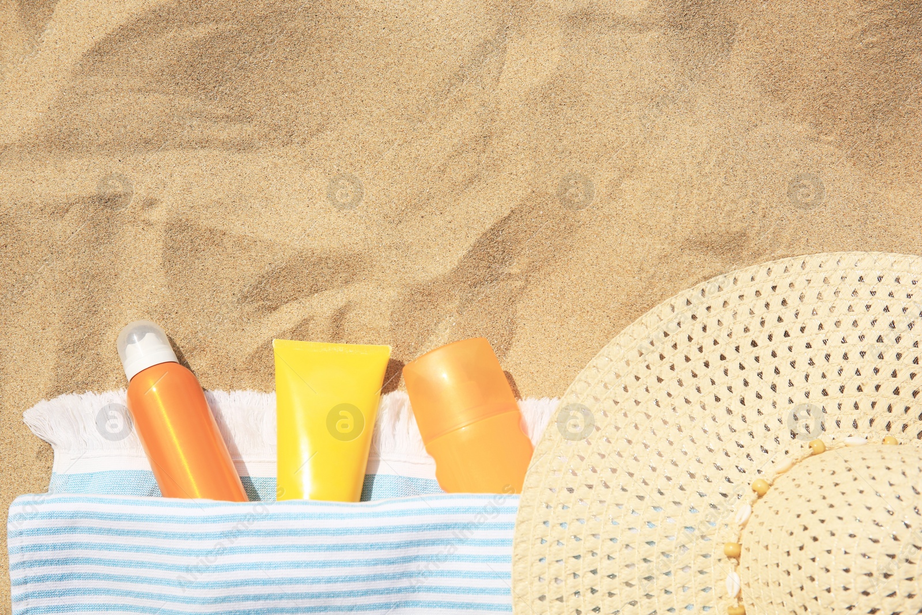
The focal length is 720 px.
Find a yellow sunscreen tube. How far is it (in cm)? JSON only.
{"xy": [325, 417], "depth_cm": 41.3}
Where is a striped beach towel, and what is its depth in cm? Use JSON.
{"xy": [244, 433], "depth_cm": 44.0}
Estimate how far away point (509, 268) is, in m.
0.45
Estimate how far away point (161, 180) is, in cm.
45.0
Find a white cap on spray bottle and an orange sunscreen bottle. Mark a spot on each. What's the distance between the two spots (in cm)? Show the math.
White cap on spray bottle: pixel (143, 347), depth: about 40.9 cm
Orange sunscreen bottle: pixel (174, 419), depth: about 40.0 cm
Difference across the image: about 4.5 cm
Depth difference = 40.9 - 40.0 = 0.9 cm
Straight-line distance = sqrt(difference across the image^2 + depth difference^2) = sqrt(4.5^2 + 0.9^2) = 4.6 cm
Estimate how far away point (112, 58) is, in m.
0.45
